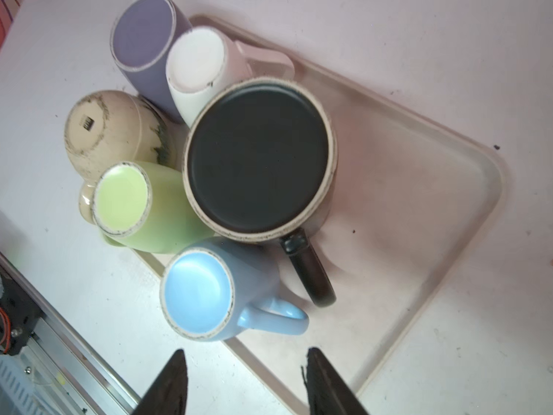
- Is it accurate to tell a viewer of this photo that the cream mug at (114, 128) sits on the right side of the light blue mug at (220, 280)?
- no
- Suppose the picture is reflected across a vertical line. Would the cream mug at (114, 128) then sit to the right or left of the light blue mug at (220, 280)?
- right
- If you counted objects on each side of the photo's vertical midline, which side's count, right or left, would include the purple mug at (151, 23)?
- left
